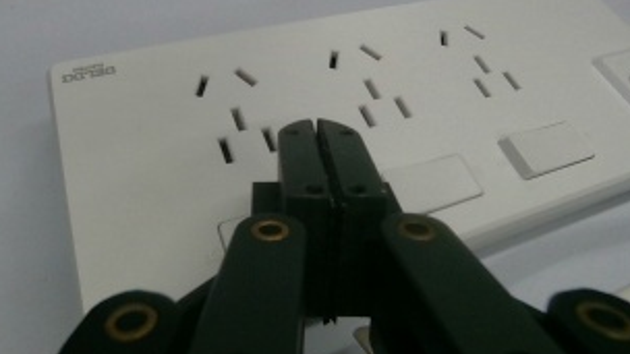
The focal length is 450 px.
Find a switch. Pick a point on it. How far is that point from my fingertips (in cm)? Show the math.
Where the fingertips would meet: at (305, 162), depth ~ 11.4 cm
Switch: at (546, 148), depth ~ 13.7 cm
Forward = object depth - fingertip depth = 13.7 - 11.4 = 2.3 cm
Right of the fingertips ~ 7.5 cm
Down from the fingertips ~ -0.3 cm
Straight-line distance = sqrt(forward**2 + right**2 + down**2) = sqrt(2.3**2 + 7.5**2 + (-0.3)**2) = 7.9 cm
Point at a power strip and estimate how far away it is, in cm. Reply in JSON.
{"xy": [525, 108], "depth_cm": 14.6}
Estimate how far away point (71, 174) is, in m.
0.12
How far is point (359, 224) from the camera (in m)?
0.08
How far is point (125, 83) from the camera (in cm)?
13.2
